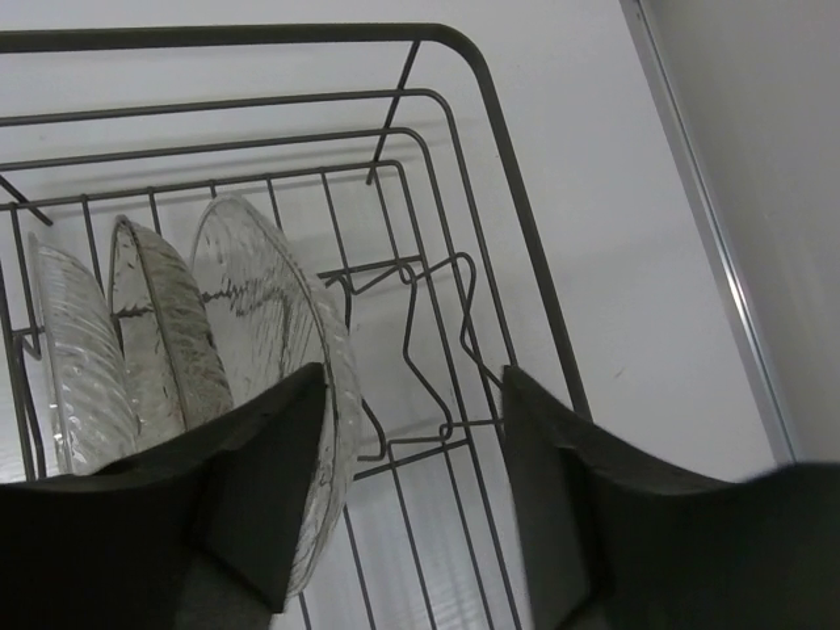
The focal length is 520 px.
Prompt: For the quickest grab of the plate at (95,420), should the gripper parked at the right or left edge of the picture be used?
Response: Left

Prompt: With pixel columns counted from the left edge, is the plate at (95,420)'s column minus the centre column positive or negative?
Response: Negative

